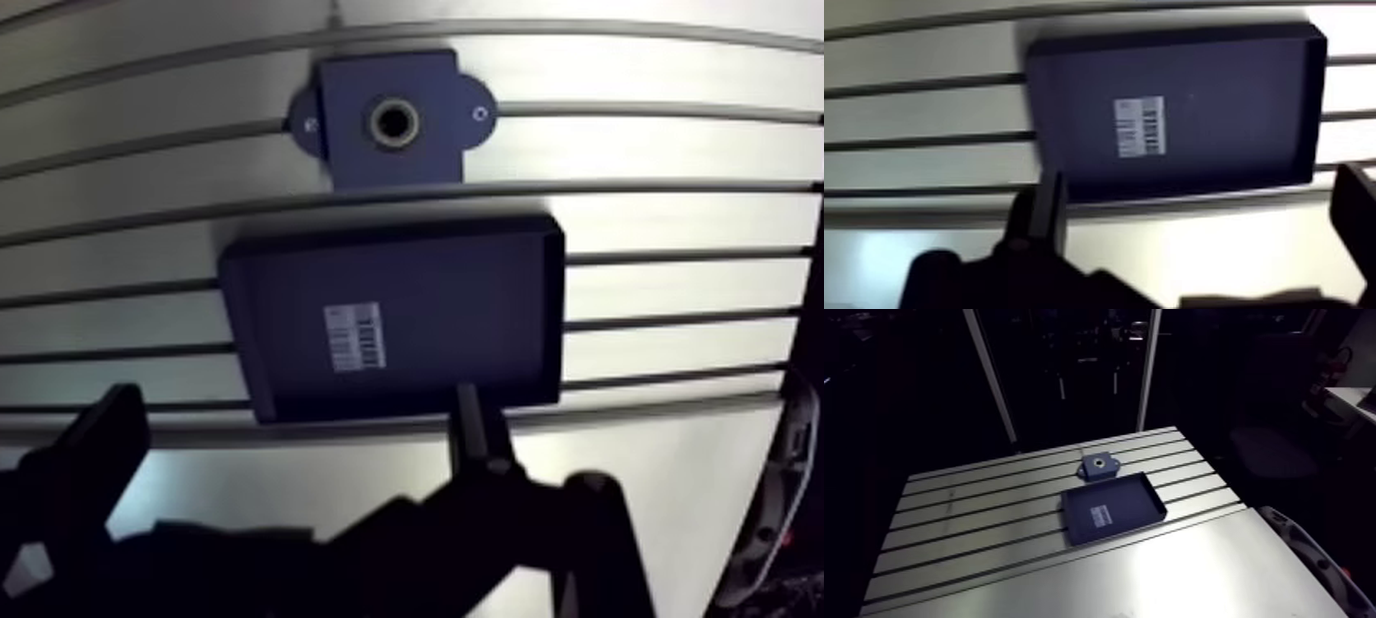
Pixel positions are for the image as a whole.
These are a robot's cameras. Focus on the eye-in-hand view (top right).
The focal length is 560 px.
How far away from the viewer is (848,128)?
0.430m

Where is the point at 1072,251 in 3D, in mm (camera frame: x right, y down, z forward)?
(-24, 86, 487)

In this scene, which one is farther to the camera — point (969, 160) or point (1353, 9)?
point (969, 160)

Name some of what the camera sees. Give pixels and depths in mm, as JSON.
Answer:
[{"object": "shallow dark-blue rectangular tray", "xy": [1253, 115], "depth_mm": 415}, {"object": "white barcode label", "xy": [1139, 127], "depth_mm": 420}, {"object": "slotted aluminium table", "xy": [854, 28], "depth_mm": 387}]

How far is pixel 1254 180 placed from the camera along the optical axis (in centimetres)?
43.8

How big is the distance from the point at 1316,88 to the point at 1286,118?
0.038m

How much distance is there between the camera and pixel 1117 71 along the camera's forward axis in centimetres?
39.5

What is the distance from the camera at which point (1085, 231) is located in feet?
1.547

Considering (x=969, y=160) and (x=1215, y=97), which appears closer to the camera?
(x=1215, y=97)

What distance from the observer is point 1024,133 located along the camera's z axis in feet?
1.438

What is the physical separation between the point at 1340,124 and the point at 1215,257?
0.536ft

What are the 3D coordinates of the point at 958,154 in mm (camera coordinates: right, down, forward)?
(-115, 1, 443)

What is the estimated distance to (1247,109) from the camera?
0.412 meters

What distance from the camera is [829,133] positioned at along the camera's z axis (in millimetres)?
432

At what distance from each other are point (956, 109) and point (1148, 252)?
20.7cm

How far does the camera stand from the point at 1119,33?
385mm

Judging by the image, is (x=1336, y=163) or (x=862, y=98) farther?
(x=1336, y=163)
